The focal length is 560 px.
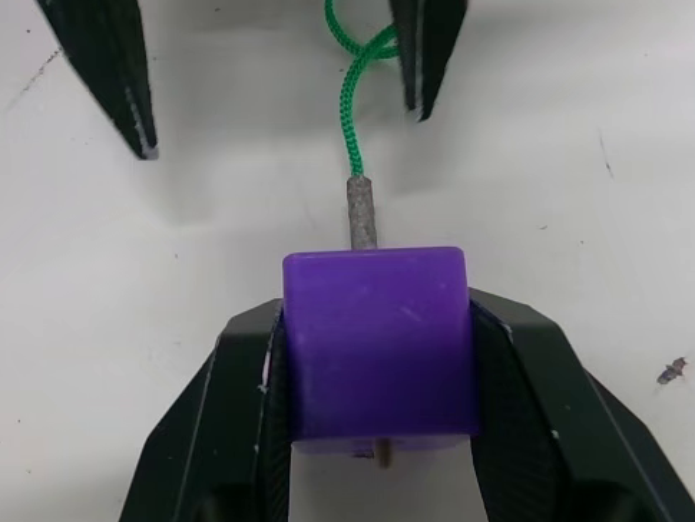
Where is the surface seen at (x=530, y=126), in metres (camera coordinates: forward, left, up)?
(0.124, -0.039, 0.029)

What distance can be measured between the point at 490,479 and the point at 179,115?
9.6 centimetres

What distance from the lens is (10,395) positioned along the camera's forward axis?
0.332 feet

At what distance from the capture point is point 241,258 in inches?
4.39

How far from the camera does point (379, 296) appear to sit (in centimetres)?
8.3

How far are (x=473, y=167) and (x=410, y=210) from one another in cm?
1.7

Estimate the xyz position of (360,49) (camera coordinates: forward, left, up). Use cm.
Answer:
(12.9, -0.3, 4.8)

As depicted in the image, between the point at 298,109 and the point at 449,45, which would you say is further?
the point at 298,109

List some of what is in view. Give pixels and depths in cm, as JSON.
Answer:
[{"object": "purple block", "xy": [379, 340], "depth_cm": 8.1}]

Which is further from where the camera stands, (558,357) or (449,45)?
(449,45)

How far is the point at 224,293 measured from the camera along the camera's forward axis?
109 millimetres

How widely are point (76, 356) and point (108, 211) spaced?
31 millimetres

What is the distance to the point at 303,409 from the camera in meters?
0.08

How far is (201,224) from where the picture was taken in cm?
11.4

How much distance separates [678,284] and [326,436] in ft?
0.26

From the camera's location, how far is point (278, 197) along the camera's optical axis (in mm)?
117

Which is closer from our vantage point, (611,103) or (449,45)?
(449,45)

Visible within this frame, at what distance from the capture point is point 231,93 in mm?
126
